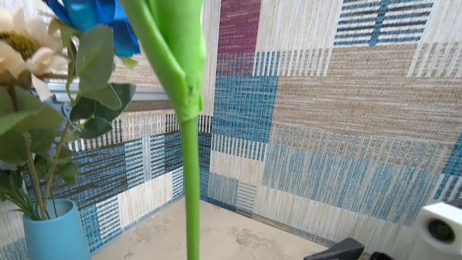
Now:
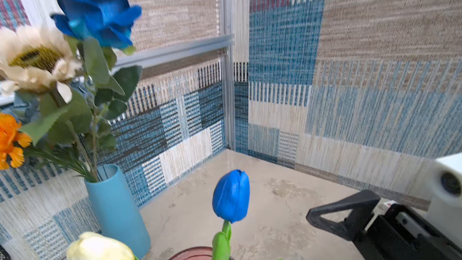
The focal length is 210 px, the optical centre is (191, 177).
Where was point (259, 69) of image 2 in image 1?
[222, 123]
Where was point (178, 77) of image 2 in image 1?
[147, 117]
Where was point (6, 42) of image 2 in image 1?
out of view
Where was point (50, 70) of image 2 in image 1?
[25, 58]
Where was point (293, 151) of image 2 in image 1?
[251, 201]
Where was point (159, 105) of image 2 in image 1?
[124, 142]
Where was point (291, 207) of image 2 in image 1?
[256, 257]
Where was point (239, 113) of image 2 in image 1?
[201, 161]
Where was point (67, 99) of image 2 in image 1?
[42, 98]
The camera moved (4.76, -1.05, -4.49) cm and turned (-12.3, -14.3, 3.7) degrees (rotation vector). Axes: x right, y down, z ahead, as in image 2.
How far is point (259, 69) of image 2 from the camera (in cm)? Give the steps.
Match in image 1: (222, 123)
Lens distortion: small, but non-square pixels can throw off triangulation
Depth by eye ≈ 70.9 cm
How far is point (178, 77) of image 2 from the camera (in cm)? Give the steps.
Match in image 1: (147, 117)
Lens distortion: small, but non-square pixels can throw off triangulation
Depth by eye ≈ 66.8 cm
